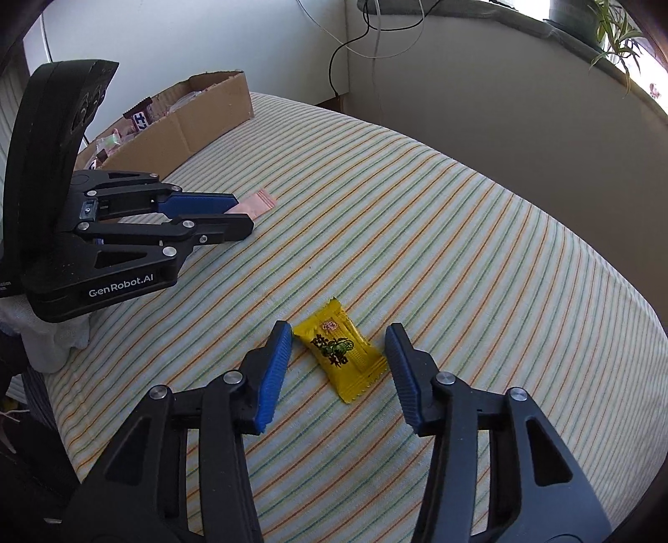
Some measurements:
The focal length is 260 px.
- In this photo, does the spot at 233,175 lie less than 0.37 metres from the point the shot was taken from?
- yes
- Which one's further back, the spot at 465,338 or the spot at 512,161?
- the spot at 512,161
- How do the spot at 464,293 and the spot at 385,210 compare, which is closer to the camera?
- the spot at 464,293
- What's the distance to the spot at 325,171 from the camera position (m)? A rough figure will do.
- 0.20 metres
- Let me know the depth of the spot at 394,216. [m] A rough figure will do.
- 0.17 metres
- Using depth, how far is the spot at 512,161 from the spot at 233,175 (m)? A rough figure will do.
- 0.50 metres
